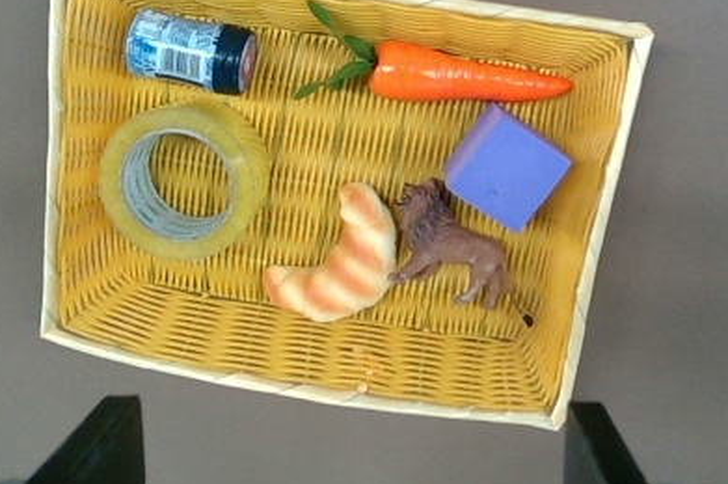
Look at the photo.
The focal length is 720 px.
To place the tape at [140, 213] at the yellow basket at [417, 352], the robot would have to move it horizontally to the right in the image.
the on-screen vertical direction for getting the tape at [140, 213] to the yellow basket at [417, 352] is down
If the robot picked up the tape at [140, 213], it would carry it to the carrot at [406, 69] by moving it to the right in the frame.
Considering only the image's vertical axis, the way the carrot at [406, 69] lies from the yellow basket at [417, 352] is up.
